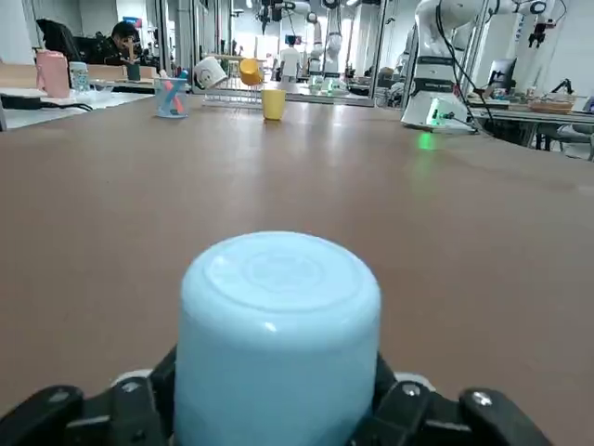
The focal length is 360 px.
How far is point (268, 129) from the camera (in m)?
0.872
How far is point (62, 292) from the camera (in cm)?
22.2
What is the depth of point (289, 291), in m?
0.089
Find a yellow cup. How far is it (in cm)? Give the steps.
Position in the image: (251, 76)
Opposite edges: (250, 59), (250, 85)
Size in the image = 85 − 59 = 26 px
True size ≈ 9.2 cm
Depth = focal length × true size / size in the image = 360 × 9.2 / 26 = 127.4 cm
